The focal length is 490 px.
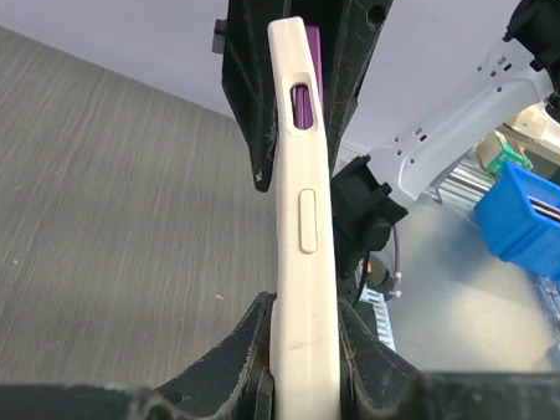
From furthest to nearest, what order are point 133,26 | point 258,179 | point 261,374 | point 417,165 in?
point 133,26 → point 417,165 → point 258,179 → point 261,374

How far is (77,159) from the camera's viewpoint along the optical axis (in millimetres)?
575

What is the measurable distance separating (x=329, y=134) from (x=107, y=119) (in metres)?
0.501

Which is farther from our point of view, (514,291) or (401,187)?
(514,291)

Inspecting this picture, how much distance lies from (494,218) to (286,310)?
85.8 centimetres

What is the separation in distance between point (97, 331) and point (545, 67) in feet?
1.558

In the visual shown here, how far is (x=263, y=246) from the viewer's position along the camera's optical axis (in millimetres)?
605

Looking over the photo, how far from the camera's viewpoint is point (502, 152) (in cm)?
105.6

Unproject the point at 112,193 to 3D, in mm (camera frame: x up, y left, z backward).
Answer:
(18, 187, -562)

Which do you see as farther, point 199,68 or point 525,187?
point 525,187

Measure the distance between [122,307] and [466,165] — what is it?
0.831 meters

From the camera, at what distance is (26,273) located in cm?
44.7

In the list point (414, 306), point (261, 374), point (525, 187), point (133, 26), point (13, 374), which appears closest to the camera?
point (261, 374)

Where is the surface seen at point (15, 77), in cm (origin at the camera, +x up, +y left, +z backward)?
(16.1, 32.4, -63.0)

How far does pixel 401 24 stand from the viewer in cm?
73.7

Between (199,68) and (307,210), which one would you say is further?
(199,68)

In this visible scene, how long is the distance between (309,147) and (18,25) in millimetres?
735

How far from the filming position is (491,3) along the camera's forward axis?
0.716m

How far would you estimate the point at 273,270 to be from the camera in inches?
23.01

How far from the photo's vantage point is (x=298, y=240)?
0.099 m

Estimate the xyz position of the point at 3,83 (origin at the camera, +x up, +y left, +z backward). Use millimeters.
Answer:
(149, 330, -613)

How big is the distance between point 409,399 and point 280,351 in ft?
0.162

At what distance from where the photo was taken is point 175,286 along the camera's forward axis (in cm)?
50.6
